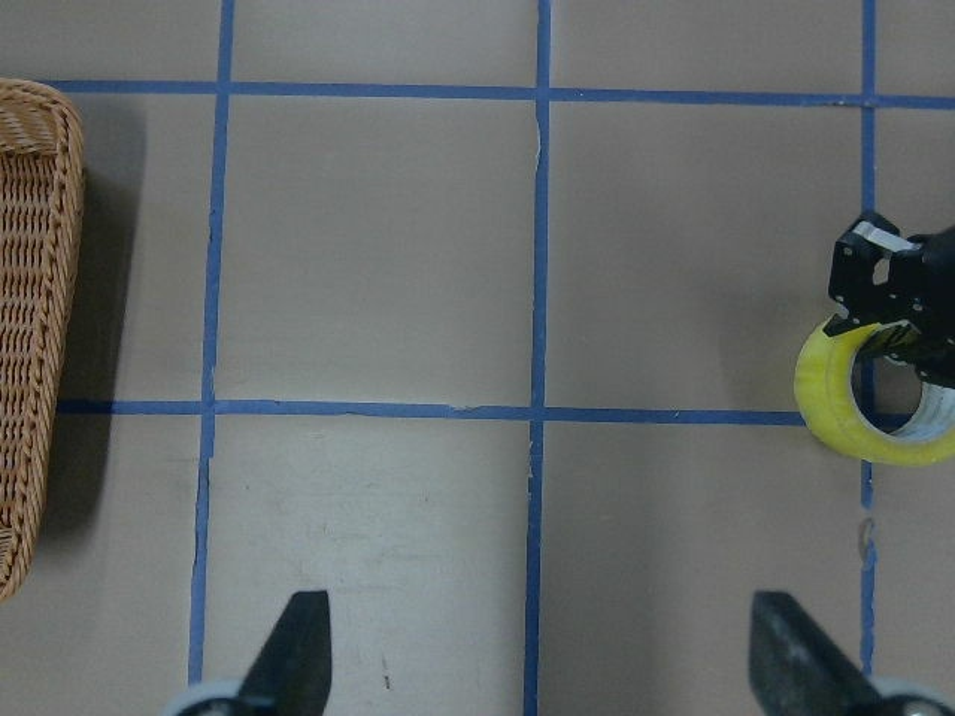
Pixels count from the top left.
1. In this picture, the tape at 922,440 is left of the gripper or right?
right
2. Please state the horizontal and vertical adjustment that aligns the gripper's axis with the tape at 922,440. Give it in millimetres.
right 276mm; down 29mm
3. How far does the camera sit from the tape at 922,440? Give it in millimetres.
around 455mm
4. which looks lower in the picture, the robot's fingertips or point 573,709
point 573,709
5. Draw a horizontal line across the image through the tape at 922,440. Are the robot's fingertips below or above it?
below
